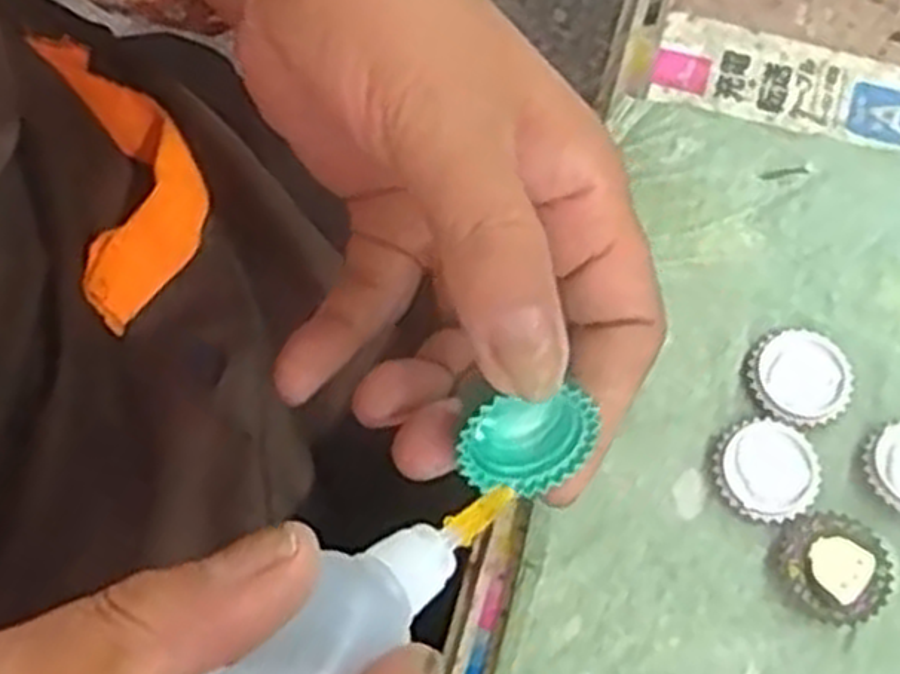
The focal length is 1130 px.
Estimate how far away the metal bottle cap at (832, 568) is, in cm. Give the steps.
Endpoints: (770, 568), (894, 568)
Physical size ~ 3.2 cm
Size in pixels = 894 - 770 = 124 px
Depth = focal length * physical size / size in pixels = 1130 * 3.2 / 124 = 29.2 cm
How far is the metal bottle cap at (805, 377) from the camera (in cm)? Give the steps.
Endpoints: (745, 377), (853, 377)
Physical size ~ 3.0 cm
Size in pixels = 853 - 745 = 108 px
Depth = focal length * physical size / size in pixels = 1130 * 3.0 / 108 = 31.4 cm
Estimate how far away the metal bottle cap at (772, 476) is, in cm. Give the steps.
Endpoints: (711, 469), (821, 469)
Physical size ~ 2.9 cm
Size in pixels = 821 - 711 = 110 px
Depth = focal length * physical size / size in pixels = 1130 * 2.9 / 110 = 29.8 cm
